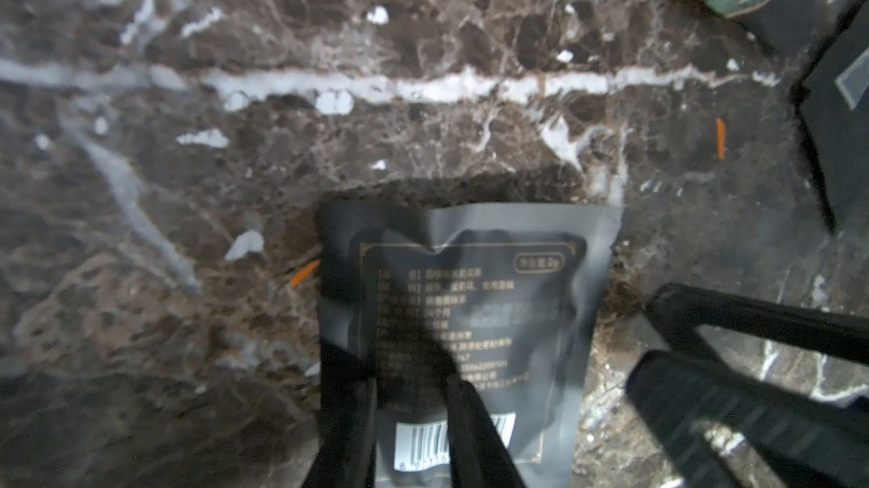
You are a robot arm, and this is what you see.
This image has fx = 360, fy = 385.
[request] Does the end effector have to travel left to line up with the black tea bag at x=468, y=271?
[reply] No.
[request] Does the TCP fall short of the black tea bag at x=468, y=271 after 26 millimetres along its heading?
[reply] No.
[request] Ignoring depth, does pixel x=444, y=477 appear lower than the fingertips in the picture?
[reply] Yes.
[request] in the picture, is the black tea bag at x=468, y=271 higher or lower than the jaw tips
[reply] Higher.
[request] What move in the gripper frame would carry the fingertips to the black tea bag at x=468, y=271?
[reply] Right by 15 millimetres, then up by 27 millimetres, then forward by 15 millimetres.
